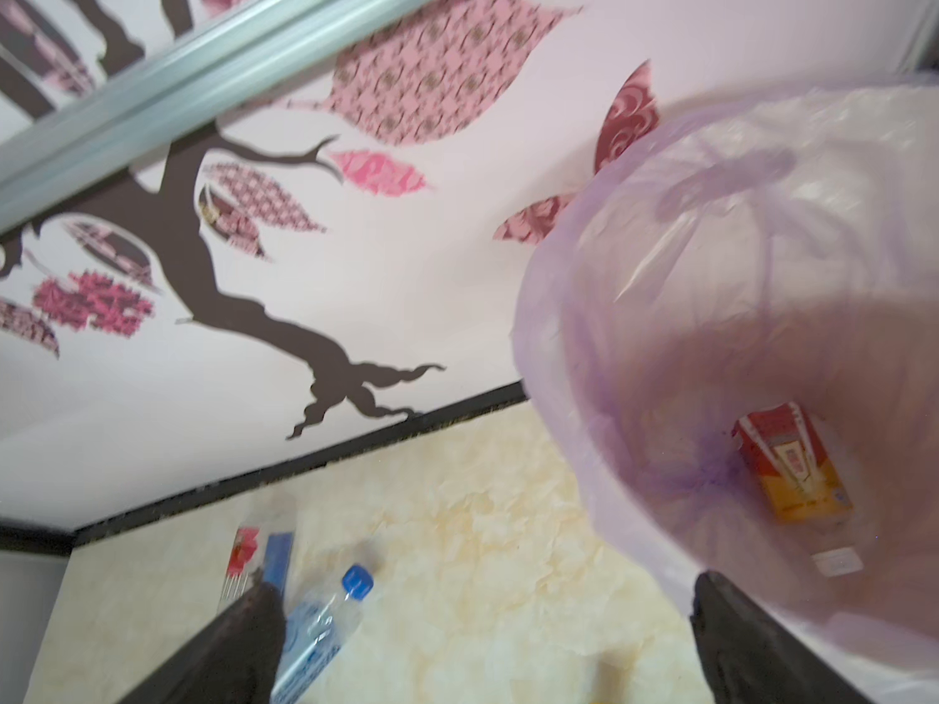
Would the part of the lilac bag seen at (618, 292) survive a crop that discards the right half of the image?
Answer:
no
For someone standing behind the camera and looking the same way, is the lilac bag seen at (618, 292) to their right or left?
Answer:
right
